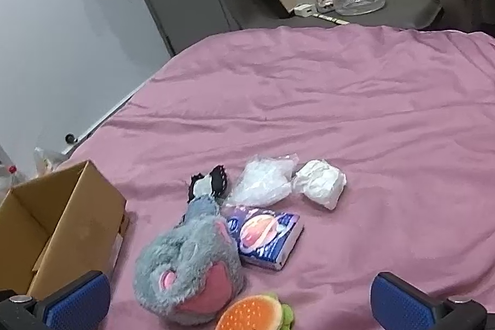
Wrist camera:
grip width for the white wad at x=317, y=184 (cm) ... 5
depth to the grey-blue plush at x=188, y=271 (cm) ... 31
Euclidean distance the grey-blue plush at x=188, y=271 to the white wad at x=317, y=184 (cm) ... 15
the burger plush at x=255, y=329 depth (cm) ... 29
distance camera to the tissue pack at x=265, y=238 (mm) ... 361
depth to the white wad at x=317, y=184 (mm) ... 374
